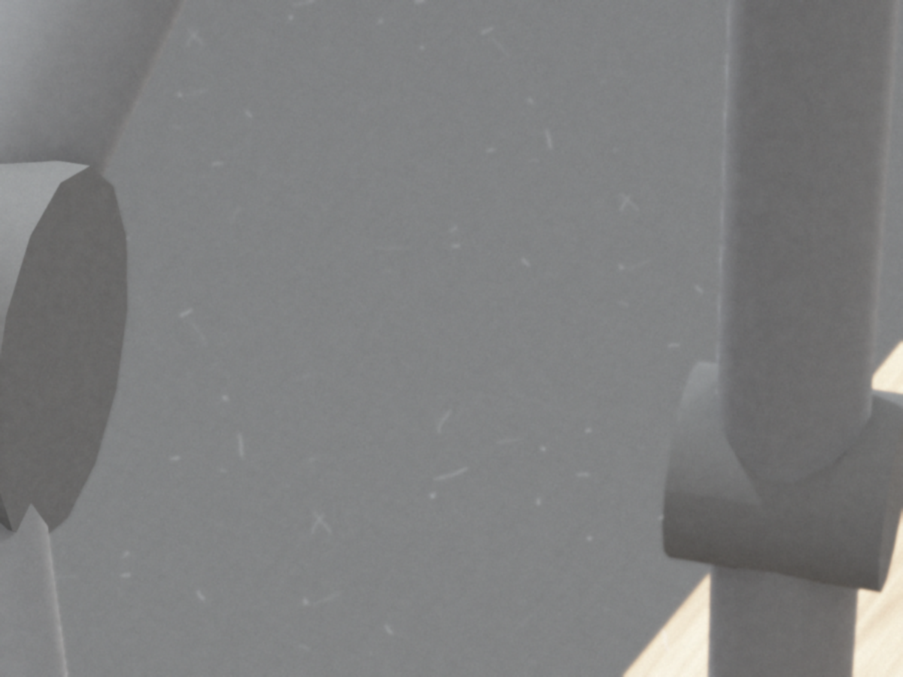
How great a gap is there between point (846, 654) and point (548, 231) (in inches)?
63.76

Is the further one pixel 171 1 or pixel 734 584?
pixel 734 584

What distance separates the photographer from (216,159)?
2630 mm

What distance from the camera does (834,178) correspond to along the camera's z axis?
828 millimetres

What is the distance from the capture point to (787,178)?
0.829 metres

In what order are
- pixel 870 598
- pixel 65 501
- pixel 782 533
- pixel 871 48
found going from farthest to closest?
pixel 870 598, pixel 782 533, pixel 871 48, pixel 65 501

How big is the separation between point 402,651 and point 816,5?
1.477 m

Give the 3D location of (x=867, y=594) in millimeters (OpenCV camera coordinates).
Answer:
(129, 79, 1090)

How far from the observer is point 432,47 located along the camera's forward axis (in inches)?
107.35

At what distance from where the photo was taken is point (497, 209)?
2.575 meters

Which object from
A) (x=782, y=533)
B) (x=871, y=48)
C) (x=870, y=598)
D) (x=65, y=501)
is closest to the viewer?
(x=65, y=501)

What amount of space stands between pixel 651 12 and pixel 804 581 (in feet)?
6.129

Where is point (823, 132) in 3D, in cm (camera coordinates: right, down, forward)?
(8.6, -4.8, 81.9)

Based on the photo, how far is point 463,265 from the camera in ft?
8.294

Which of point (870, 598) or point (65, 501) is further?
point (870, 598)

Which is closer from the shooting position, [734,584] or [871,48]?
[871,48]

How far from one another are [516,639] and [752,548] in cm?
135.5

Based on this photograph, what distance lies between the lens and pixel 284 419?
7.909 feet

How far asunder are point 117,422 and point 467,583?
0.289 meters

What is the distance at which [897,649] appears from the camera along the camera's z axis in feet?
3.518

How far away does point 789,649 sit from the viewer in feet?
3.052

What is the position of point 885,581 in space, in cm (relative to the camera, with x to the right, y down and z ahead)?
(11.3, 6.3, 91.6)

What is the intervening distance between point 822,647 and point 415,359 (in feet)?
5.008
